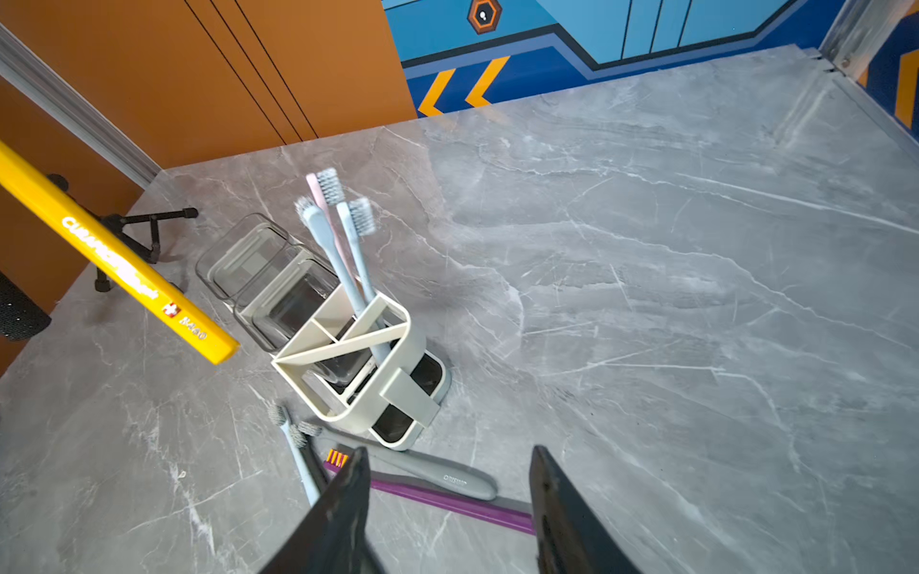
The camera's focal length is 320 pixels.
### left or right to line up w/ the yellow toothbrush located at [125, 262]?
Left

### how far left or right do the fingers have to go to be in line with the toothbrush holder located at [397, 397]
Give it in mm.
Left: 37 millimeters

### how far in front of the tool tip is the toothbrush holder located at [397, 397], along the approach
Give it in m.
0.102 meters

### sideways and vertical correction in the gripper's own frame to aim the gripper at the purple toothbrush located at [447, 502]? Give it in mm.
Left: 3 millimeters, down: 163 millimeters

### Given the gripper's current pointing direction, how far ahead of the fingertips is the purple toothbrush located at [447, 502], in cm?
8.7 centimeters

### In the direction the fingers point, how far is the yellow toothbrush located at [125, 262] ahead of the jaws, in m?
0.067 meters

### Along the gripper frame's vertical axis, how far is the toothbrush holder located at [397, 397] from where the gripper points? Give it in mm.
Down: 79 millimeters

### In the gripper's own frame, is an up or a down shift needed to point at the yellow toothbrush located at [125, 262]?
Up

